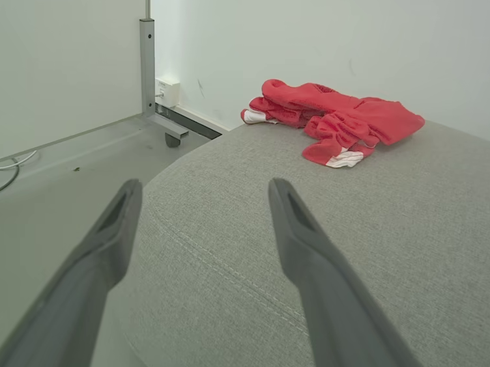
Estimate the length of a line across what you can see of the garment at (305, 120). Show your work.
Physical span ≈ 20.0 cm
Edge pixels: (249, 108), (396, 141)
Apparent span = sqrt((396 - 249)^2 + (141 - 108)^2) = 151 px
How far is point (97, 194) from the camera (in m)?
0.803
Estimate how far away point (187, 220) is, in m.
0.319
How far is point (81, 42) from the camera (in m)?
0.794
